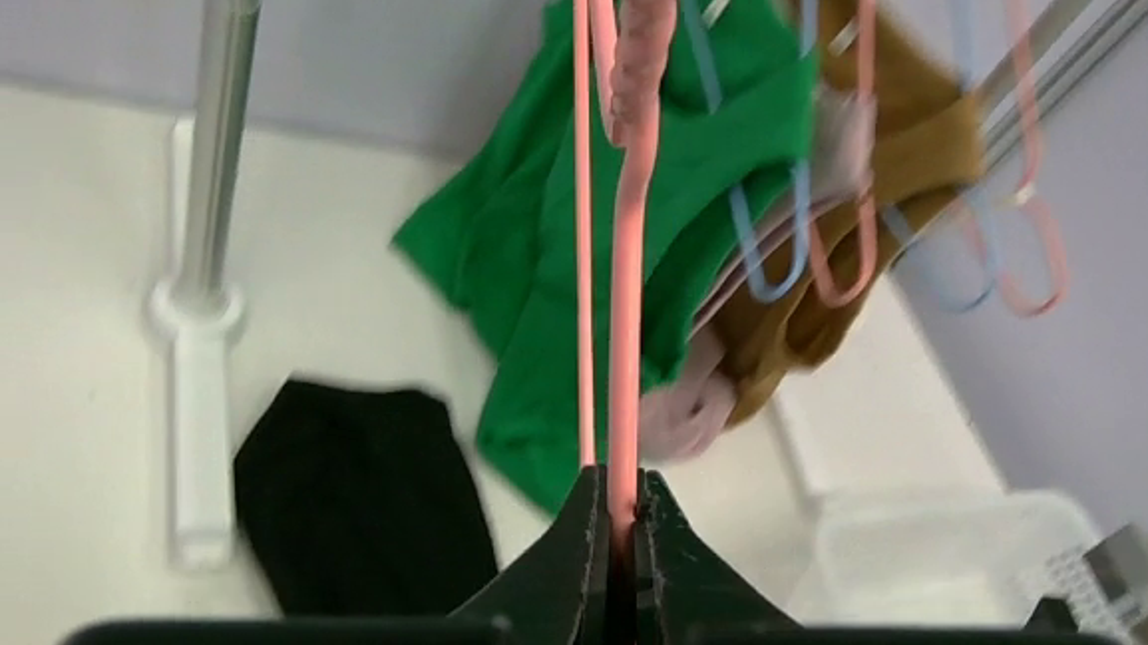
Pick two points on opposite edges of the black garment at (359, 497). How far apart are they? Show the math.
Real span ≈ 15.0 cm
Edges: (237, 497), (478, 497)
Apparent span = 478 - 237 = 241 px
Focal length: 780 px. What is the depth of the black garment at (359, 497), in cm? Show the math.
Distance = focal length × real span / apparent span = 780 × 15.0 / 241 = 48.5 cm
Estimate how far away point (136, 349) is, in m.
0.507
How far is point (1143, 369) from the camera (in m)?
0.826
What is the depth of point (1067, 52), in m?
0.877
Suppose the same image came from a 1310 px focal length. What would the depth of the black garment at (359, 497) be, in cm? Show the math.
Distance = focal length × real span / apparent span = 1310 × 15.0 / 241 = 81.5 cm
